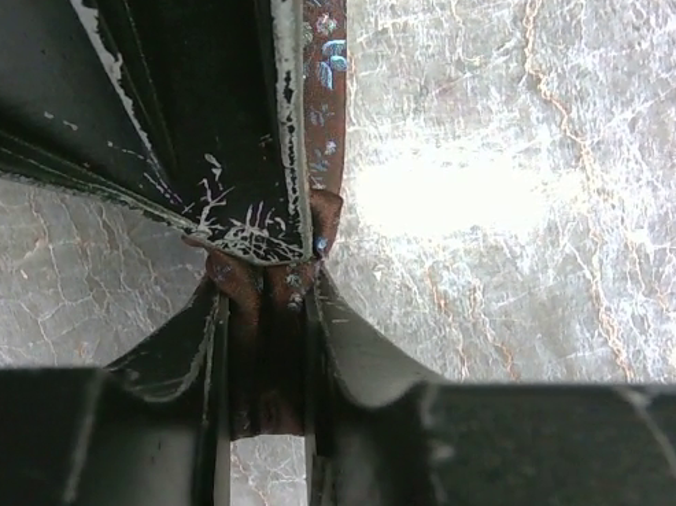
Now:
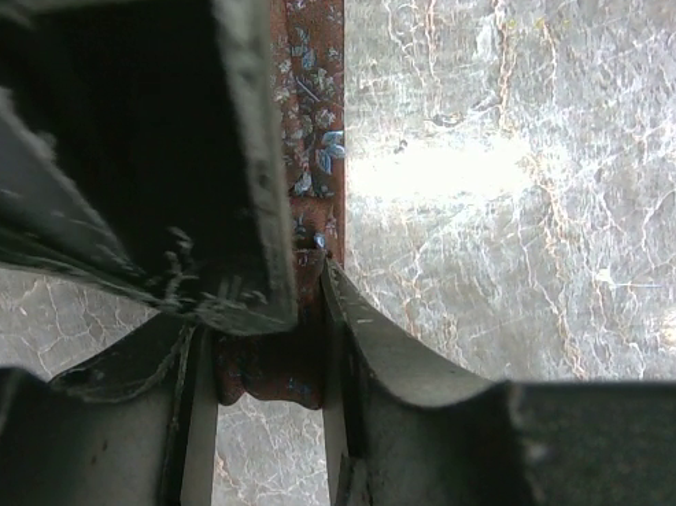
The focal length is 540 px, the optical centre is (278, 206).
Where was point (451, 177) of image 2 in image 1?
[475, 126]
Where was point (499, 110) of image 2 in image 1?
[525, 53]
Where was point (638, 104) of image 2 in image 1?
[673, 46]
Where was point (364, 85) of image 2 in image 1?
[382, 27]
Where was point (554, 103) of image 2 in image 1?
[583, 45]
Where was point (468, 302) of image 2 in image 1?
[494, 265]
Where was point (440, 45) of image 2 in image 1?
out of view
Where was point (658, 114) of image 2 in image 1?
out of view
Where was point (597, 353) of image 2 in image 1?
[635, 323]
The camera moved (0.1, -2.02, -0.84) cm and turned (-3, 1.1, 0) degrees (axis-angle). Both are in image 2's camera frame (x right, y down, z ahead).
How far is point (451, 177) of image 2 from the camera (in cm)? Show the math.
Match in image 1: (475, 126)
Lens distortion: small
Corrected for the turn = (475, 126) rotated by (3, -1.1, 0) degrees = (465, 98)
Parallax in y = 98 - 177 = -79 px
Pixels from centre = 98 - 206 = -108 px
Depth = (focal length × move down - pixels from centre × move ahead) / parallax = (540 × (-2.02) - (-108) × (-0.84)) / (-79) = (-1090.8 - 90.72) / (-79) = -1181.52 / (-79) = 15.0 cm
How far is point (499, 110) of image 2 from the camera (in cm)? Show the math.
Match in image 1: (525, 53)
Lens distortion: small
Corrected for the turn = (525, 53) rotated by (3, -1.1, 0) degrees = (516, 23)
Parallax in y = 23 - 110 = -87 px
Pixels from centre = 23 - 206 = -183 px
Depth = (focal length × move down - pixels from centre × move ahead) / parallax = (540 × (-2.02) - (-183) × (-0.84)) / (-87) = (-1090.8 - 153.72) / (-87) = -1244.52 / (-87) = 14.3 cm
